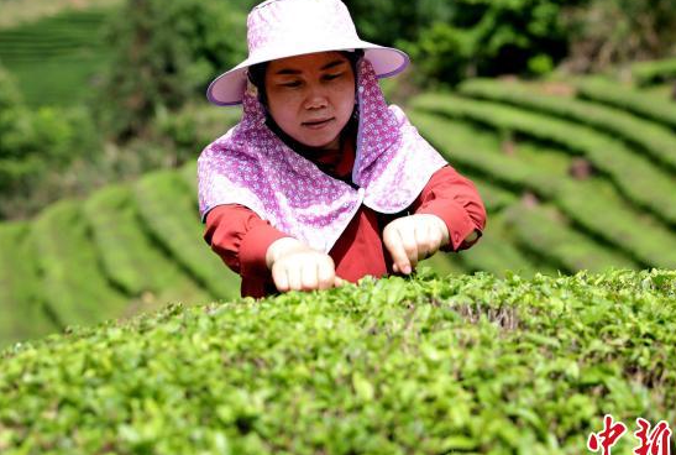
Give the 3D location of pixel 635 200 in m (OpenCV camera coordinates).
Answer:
(5.39, -0.48, 17.44)

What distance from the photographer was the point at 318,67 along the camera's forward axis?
2.94 m

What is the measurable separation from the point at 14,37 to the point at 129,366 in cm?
5716

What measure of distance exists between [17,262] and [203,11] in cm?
1254

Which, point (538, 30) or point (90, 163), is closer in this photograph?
point (538, 30)

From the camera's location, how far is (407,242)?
267 centimetres

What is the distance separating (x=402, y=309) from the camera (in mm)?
2285

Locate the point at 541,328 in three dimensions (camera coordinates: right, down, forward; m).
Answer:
(0.48, 0.24, 2.27)

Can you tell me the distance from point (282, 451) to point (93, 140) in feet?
117

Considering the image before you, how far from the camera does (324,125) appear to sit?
2986 mm

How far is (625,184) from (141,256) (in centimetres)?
1122

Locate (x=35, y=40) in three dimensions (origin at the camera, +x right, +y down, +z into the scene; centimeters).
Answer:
(-1751, -1083, 5469)

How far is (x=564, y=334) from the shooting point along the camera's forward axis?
2196 millimetres

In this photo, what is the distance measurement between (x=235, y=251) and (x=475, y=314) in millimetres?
748

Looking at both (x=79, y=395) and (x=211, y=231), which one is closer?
(x=79, y=395)

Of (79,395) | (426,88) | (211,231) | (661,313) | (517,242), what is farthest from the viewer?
(426,88)

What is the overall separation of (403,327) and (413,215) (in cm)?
62

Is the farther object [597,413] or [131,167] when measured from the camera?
[131,167]

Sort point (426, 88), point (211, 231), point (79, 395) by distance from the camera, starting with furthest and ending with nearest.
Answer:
1. point (426, 88)
2. point (211, 231)
3. point (79, 395)

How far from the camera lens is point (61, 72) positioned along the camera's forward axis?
52034mm

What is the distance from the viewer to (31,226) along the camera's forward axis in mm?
26844

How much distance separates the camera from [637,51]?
24.3 metres

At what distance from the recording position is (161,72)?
3356cm
